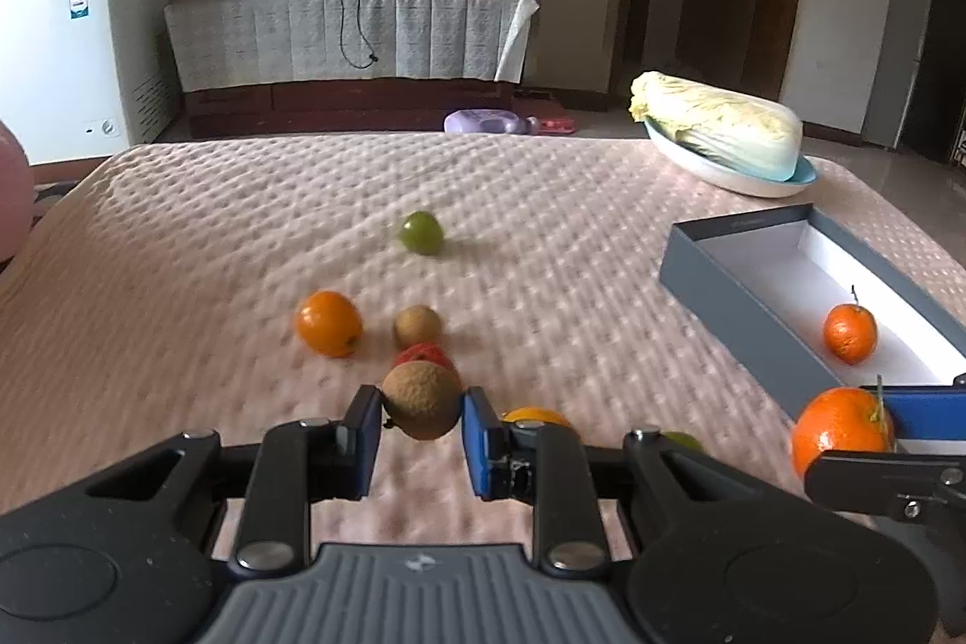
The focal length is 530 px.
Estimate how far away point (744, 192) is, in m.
0.429
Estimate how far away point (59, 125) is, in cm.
139.8
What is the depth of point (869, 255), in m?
0.291
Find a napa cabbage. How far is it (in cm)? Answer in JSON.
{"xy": [719, 131], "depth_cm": 45.6}
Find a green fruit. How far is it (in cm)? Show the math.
Location: (421, 234)
Opposite edges: (402, 225), (445, 241)
Apparent size = sqrt((445 - 402)^2 + (241 - 225)^2) = 46 px
Actual size: about 2.9 cm
Depth = focal length * actual size / apparent size = 530 * 2.9 / 46 = 33.4 cm
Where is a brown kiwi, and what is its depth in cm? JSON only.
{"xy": [421, 400], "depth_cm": 14.9}
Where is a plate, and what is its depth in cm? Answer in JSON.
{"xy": [740, 180], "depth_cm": 41.8}
